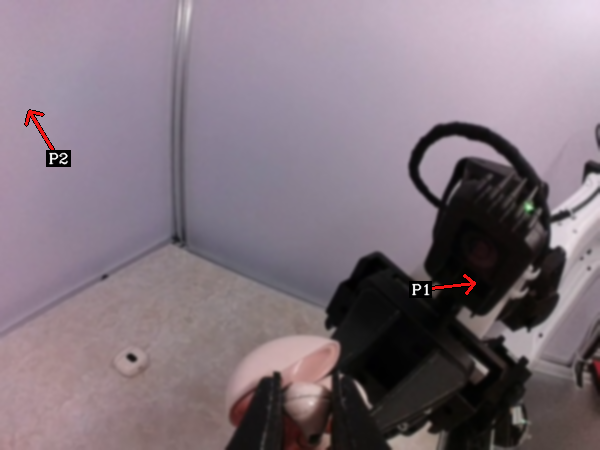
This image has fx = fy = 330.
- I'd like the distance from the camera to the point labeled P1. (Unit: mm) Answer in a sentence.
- The estimated depth of the point labeled P1 from the camera is 108 millimeters.
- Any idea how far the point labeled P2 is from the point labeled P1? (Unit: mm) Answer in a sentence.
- A string stretched from the point labeled P2 to the point labeled P1 would measure 652 millimeters.
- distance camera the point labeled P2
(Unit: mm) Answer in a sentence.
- The distance between the lens and the point labeled P2 is 413 millimeters.
